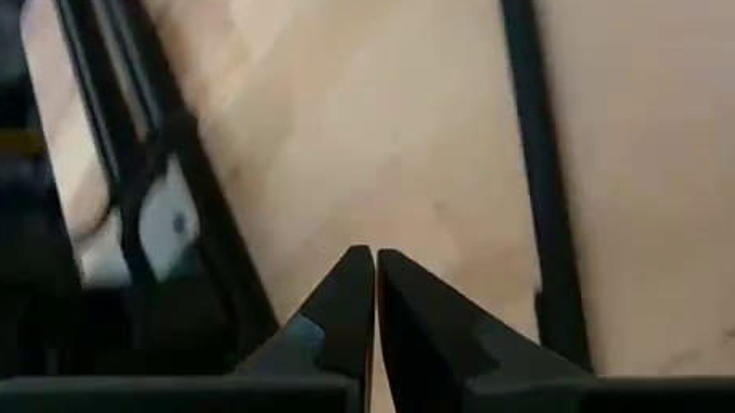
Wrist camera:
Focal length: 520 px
Which one is more in the foreground, pixel column 311, row 245 or pixel column 542, row 100? -> pixel column 542, row 100
depth from camera for pixel column 479, row 157
In meters, please. No need to be exact. Number only. -> 0.17
Camera distance of pixel column 111, row 29? In meters, please. No need to be exact. Number only. -> 0.31
Which sits in front relative to the camera, pixel column 216, row 196 or pixel column 522, row 181? -> pixel column 522, row 181
From this vantage point, how far off is pixel column 269, row 170? In meters, please. No need to be exact. Number only. -> 0.24
